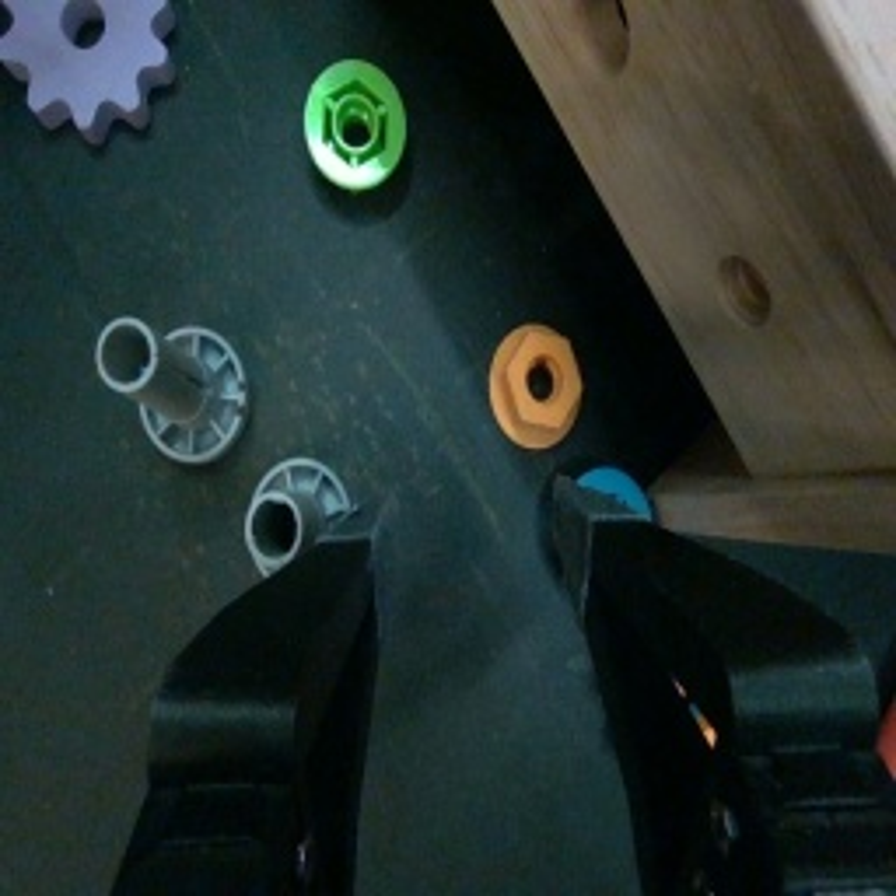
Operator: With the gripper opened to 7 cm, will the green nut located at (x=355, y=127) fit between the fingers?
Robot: yes
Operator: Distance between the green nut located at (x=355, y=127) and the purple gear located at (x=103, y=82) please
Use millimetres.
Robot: 82 mm
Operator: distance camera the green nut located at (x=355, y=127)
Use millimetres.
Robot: 191 mm
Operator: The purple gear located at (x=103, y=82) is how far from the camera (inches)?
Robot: 7.1 in
